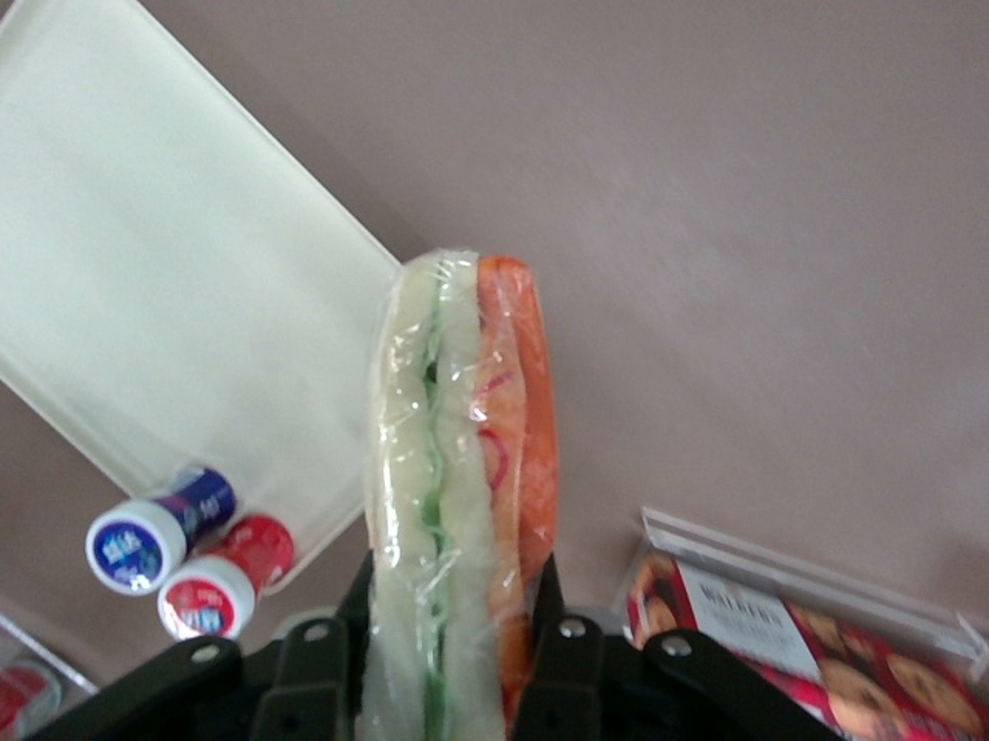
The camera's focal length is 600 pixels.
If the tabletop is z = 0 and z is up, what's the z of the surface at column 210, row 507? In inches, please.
1 inch
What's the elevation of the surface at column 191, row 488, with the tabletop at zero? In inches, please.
1 inch
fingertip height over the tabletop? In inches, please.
10 inches
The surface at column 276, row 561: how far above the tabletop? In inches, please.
1 inch
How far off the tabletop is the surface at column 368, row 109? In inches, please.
0 inches
